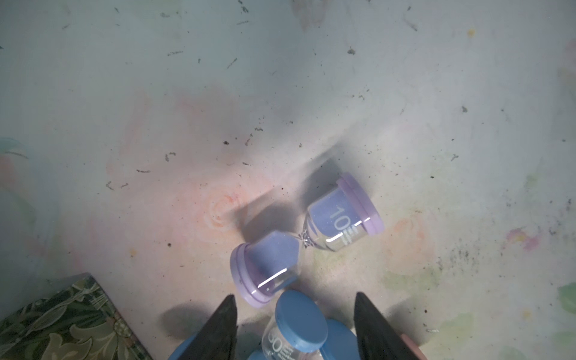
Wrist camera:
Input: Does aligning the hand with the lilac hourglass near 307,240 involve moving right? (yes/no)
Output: yes
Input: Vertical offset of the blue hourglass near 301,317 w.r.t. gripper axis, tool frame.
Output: down: 66 mm
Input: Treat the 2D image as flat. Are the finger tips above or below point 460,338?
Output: above
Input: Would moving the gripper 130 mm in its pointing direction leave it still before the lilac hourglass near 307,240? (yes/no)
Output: no
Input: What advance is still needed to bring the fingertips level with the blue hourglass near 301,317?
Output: roughly 33 mm
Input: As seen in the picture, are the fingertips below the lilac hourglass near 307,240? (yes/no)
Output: yes
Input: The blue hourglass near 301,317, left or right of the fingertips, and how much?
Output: right: 8 mm
